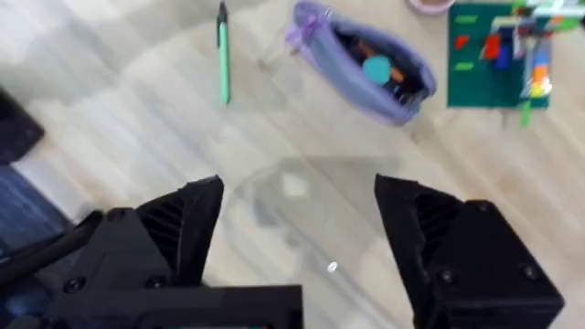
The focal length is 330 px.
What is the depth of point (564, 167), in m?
0.522
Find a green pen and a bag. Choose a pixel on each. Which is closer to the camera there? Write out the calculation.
Green pen: pixel (222, 16), depth ~ 48.2 cm
Bag: pixel (325, 36), depth ~ 40.0 cm
Comparison: 40.0 < 48.2
Answer: bag
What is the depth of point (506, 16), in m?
0.502
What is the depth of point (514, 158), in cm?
51.8
